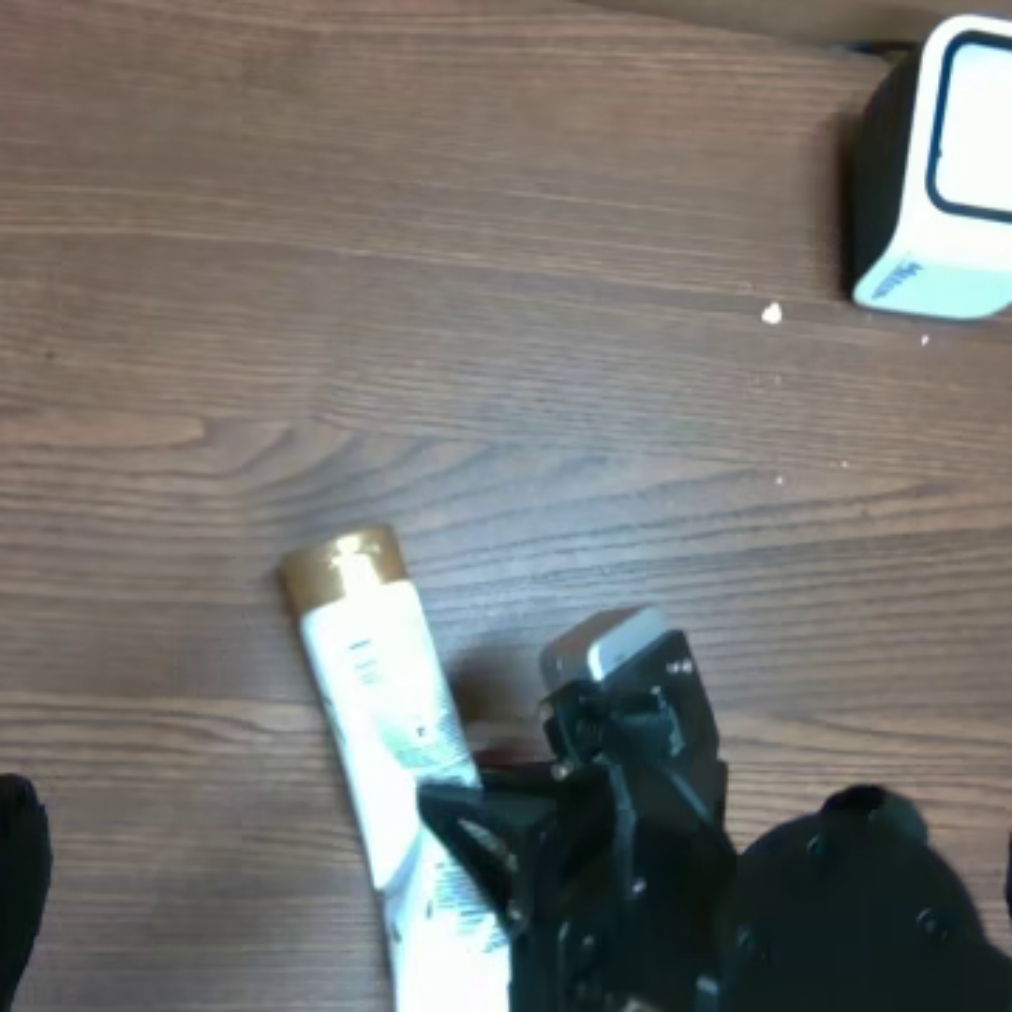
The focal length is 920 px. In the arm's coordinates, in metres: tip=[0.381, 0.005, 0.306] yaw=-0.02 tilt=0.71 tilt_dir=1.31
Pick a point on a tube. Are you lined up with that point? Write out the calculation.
Tube: pixel (372, 650)
Spot straight below the gripper: (368, 751)
Gap right in the picture ≈ -0.001 m
Gap up in the picture ≈ 0.038 m
Picture right, in the arm's axes = (cos(yaw), sin(yaw)) = (cos(-0.02), sin(-0.02)) = (1.000, -0.020)
Picture up, in the arm's axes = (-sin(yaw), cos(yaw)) = (0.020, 1.000)
Move = gap right × picture right + gap up × picture up = -0.001 × (1.000, -0.020) + 0.038 × (0.020, 1.000) = (0.000, 0.038) m
Goal = tip + move = (0.381, 0.005) + (0.000, 0.038) = (0.381, 0.043) m
Distance to move = √(0.000² + 0.038²) = 0.038 m
Lined up (within 0.02 m)? 0.038 ≥ 0.02, so no
